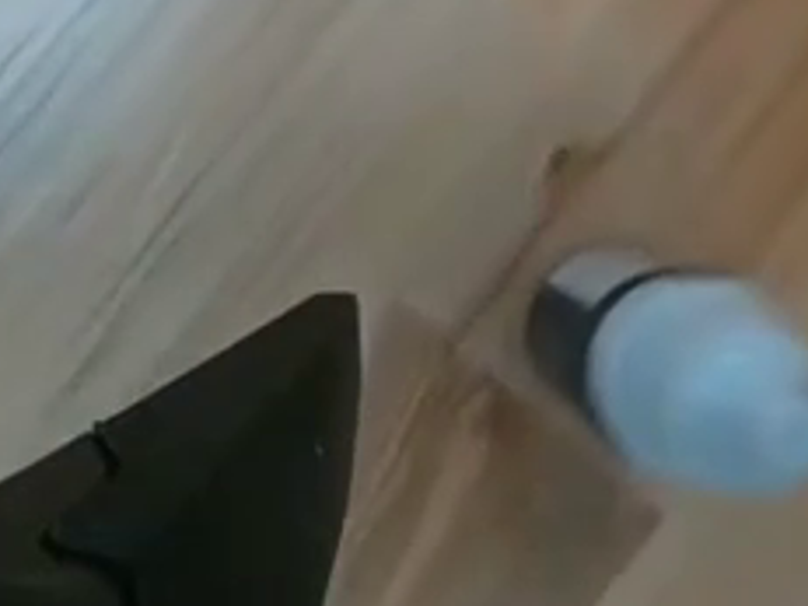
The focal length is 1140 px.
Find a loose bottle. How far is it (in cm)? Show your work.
Position in the image: (683, 369)
Opposite edges: (656, 481), (705, 269)
Apparent size = sqrt((705 - 656)^2 + (481 - 269)^2) = 218 px
Physical size: about 1.9 cm
Depth = focal length * physical size / apparent size = 1140 * 1.9 / 218 = 9.9 cm
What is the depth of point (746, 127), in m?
0.139
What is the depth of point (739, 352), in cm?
9.3
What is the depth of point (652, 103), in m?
0.137
